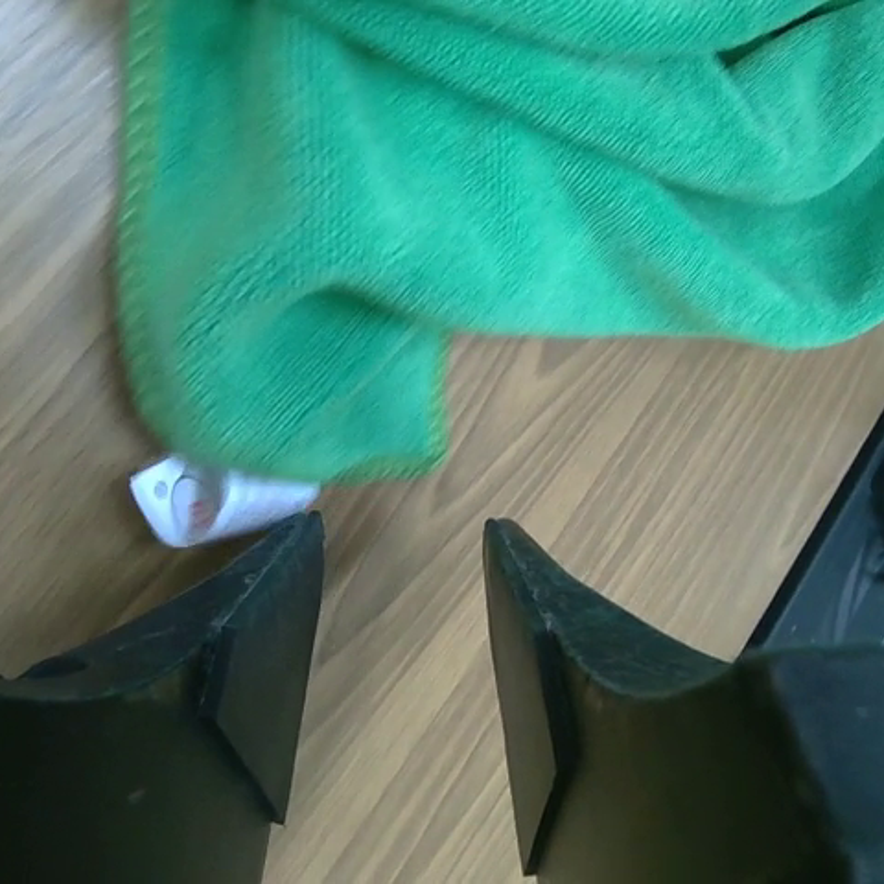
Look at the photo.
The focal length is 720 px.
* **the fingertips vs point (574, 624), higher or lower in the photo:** higher
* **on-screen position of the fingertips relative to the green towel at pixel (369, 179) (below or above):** below
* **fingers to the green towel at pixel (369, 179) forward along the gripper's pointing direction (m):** 0.022
